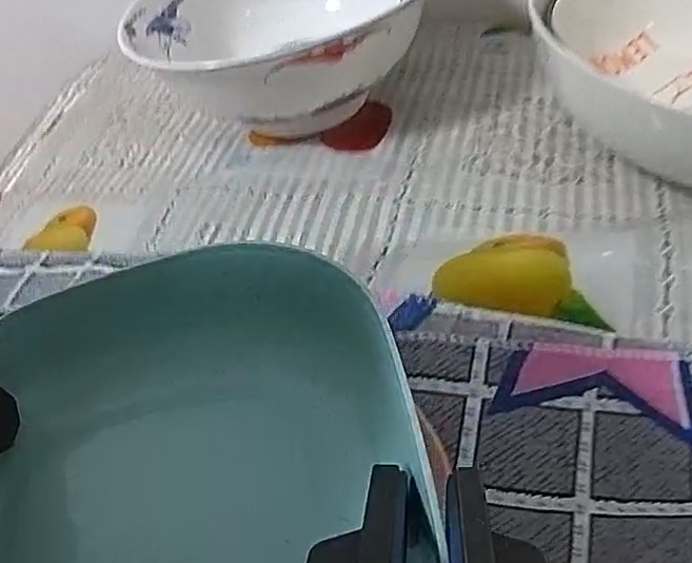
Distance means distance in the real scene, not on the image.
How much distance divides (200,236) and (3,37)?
15.21 inches

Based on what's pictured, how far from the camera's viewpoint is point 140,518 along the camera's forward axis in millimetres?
147

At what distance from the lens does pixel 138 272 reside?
0.167 m

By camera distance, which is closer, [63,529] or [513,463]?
[63,529]

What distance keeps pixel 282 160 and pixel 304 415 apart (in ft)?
0.738

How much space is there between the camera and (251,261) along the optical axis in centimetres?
15.8

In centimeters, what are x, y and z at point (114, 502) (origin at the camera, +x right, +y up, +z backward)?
(-6.0, -5.4, -15.1)

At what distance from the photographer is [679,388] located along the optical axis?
0.216 m

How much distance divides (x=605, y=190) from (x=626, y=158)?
1.9 cm

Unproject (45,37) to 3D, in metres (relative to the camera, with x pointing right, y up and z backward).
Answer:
(-0.276, 0.221, -0.515)

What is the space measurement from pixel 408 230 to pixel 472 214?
31mm

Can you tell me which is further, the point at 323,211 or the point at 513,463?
the point at 323,211

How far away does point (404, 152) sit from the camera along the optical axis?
335mm

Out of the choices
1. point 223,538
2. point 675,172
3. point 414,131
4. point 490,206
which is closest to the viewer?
point 223,538

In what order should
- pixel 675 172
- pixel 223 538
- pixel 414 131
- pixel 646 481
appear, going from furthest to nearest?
pixel 414 131 → pixel 675 172 → pixel 646 481 → pixel 223 538

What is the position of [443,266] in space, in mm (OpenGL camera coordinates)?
(41, 6, -269)

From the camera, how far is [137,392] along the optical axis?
0.544 ft

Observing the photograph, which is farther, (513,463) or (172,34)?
(172,34)

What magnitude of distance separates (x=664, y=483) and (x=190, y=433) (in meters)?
0.156

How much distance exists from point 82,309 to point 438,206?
0.184 m

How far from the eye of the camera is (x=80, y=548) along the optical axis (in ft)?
0.478

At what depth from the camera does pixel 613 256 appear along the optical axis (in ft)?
0.840

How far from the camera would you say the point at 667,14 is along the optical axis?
33.3cm
